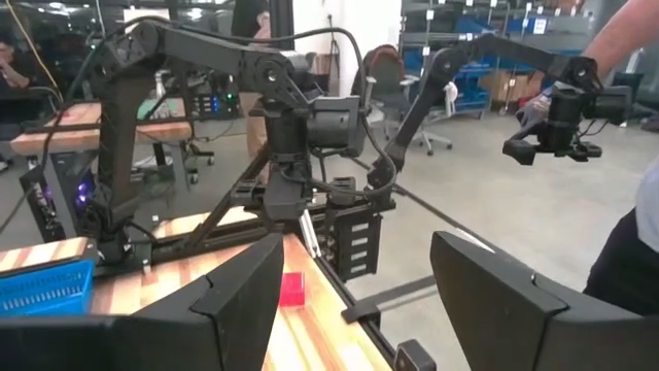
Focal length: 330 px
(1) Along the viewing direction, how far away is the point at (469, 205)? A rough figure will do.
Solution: Around 2.94 meters.
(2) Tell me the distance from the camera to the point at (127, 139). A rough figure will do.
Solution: Approximately 0.53 meters.
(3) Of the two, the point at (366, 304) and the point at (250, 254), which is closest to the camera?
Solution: The point at (250, 254) is nearer.
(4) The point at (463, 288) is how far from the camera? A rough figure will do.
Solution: The point at (463, 288) sits about 0.09 meters away.
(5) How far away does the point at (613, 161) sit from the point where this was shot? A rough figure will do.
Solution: Looks like 4.01 meters.
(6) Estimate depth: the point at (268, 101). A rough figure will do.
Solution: Roughly 0.42 meters from the viewpoint.
